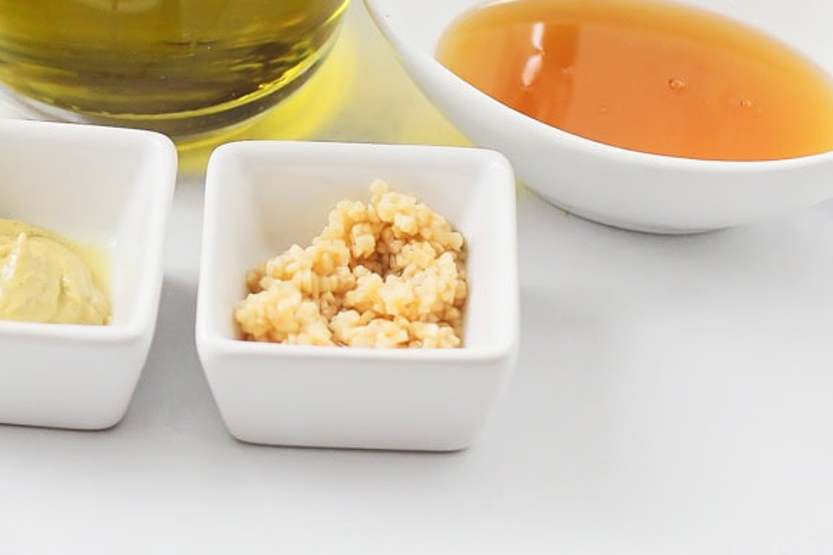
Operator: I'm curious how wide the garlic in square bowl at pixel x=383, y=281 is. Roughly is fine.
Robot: 5 cm.
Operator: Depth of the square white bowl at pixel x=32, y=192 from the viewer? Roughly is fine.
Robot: 48 cm.
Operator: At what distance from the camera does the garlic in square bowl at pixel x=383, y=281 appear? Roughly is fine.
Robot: 46 cm.
